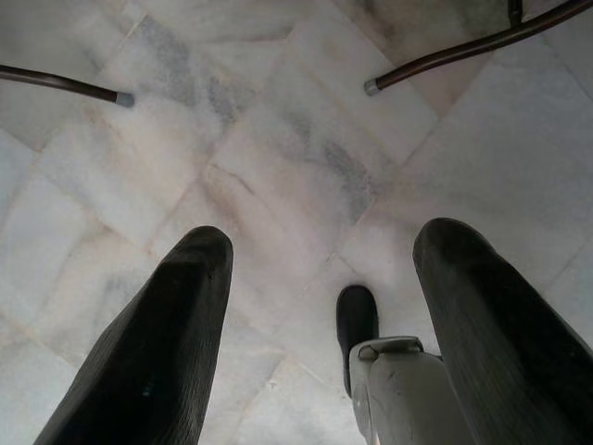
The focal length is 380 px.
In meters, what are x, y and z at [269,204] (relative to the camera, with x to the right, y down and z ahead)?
(-0.054, -0.035, 0.660)

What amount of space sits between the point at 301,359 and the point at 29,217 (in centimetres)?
56.2

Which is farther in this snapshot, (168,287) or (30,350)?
(30,350)

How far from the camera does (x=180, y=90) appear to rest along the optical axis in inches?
26.69

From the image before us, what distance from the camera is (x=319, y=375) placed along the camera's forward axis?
2.101ft

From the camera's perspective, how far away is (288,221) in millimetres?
656

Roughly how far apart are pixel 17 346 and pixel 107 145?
1.329ft

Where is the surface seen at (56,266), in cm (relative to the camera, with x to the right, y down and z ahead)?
(-44.7, 7.7, 68.3)

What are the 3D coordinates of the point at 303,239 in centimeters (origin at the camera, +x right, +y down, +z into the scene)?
(0.6, 2.7, 65.3)

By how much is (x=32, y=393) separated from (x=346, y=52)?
838mm

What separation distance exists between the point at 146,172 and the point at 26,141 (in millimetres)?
243

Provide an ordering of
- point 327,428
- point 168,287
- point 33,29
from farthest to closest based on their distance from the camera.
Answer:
point 33,29, point 327,428, point 168,287

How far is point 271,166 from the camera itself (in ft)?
2.173

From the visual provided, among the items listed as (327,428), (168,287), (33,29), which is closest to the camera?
(168,287)

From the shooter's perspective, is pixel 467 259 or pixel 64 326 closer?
pixel 467 259

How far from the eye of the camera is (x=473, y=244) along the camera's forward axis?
0.085m

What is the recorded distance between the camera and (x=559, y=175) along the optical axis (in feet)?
2.070

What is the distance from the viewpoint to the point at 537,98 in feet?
2.088

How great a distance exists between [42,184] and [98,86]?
0.704 feet

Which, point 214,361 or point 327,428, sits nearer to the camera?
point 214,361

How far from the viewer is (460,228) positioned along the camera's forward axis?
0.094 metres

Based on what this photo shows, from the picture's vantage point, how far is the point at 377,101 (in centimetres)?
65.4

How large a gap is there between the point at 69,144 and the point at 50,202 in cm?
11.4
